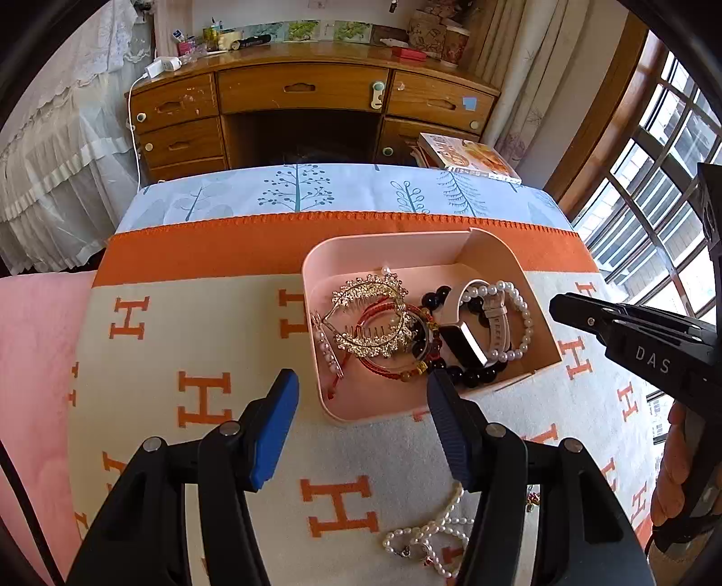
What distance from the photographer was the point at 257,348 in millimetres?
198

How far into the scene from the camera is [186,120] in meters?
0.596

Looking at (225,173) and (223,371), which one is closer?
(223,371)

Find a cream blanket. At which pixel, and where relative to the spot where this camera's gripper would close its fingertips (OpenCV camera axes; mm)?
(217, 343), offset (-111, -6, 65)

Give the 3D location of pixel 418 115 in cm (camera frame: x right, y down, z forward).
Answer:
(18.0, -57.7, 68.1)

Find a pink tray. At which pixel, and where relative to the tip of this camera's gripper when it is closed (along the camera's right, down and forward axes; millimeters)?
[388, 253], offset (24, -78, 94)

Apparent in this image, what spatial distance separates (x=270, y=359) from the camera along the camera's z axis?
0.195m

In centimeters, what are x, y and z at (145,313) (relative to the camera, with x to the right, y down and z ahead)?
(-19.3, 0.7, 19.6)

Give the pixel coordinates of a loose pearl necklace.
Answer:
[433, 537]

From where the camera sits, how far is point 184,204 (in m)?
0.267

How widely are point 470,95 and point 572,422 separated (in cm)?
85.8

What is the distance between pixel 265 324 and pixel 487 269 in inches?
8.03

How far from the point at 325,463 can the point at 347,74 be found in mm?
839

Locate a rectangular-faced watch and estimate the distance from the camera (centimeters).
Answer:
(465, 343), 17.9 centimeters

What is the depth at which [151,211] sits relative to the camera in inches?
10.13

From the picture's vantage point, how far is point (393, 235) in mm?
207

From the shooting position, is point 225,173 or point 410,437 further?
point 225,173

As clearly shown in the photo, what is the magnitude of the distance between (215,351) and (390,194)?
0.817 ft

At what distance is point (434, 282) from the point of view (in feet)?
0.803

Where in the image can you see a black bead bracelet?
(469, 374)

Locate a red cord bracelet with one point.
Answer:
[384, 365]

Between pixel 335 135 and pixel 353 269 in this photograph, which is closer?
pixel 353 269

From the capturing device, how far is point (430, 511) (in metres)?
0.152
